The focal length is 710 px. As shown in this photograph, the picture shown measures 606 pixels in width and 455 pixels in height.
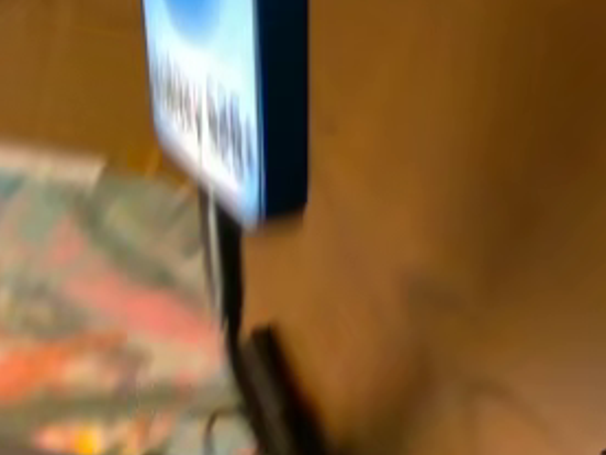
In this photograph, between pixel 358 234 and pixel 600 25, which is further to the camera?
pixel 358 234

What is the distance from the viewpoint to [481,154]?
43.5cm

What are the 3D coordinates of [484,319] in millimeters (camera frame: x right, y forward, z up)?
(108, 412, -55)

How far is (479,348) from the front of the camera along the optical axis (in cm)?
41.2

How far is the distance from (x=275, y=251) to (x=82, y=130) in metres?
0.362

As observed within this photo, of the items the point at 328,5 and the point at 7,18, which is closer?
the point at 328,5

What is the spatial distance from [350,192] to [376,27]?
0.132 metres

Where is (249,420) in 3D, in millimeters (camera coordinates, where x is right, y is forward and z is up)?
(-46, 630, -171)

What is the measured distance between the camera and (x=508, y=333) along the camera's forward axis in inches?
15.46

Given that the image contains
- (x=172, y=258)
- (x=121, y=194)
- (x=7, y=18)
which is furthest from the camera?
(x=172, y=258)

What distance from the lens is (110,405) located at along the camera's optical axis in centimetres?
124.0

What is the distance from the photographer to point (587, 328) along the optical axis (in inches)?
13.44

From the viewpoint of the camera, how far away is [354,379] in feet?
1.755

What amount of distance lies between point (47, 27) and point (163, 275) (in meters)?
0.403

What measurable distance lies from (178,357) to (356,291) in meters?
0.730

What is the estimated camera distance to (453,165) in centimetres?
45.9

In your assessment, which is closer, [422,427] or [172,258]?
[422,427]

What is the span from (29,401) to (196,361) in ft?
0.861

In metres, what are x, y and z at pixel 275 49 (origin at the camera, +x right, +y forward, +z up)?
(-0.003, 0.094, 0.022)

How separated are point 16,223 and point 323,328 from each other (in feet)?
1.832

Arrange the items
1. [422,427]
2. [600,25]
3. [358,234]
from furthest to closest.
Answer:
[358,234] > [422,427] > [600,25]

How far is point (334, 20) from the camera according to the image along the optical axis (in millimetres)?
641

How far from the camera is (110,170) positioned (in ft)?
3.176
